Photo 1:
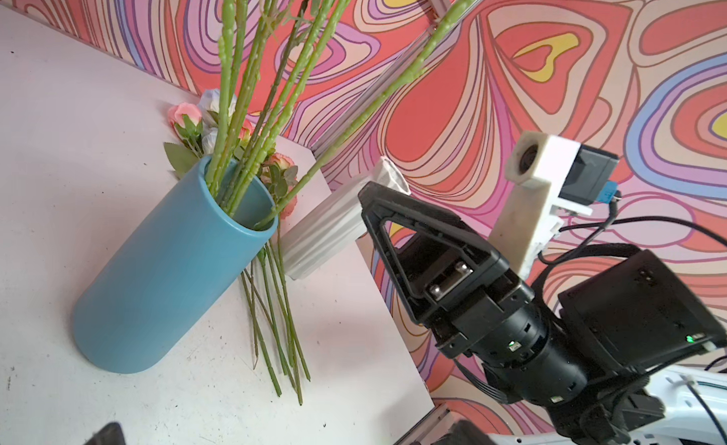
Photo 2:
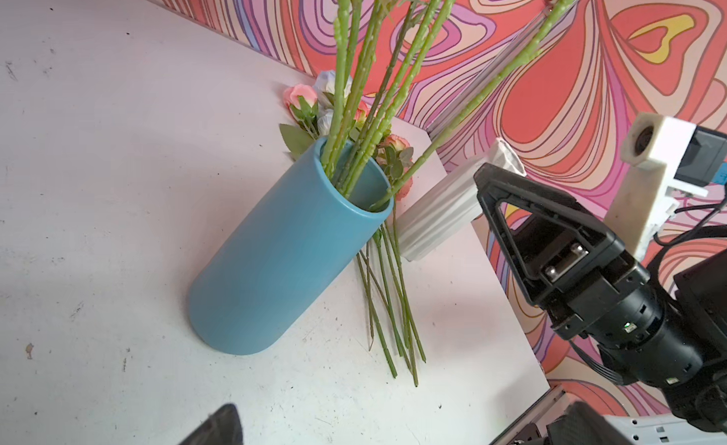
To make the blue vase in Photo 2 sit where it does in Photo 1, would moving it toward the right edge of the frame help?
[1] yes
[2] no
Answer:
[2]
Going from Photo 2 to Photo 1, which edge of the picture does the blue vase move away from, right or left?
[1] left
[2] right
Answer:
[2]
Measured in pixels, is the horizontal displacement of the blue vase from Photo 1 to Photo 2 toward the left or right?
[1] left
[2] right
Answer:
[2]
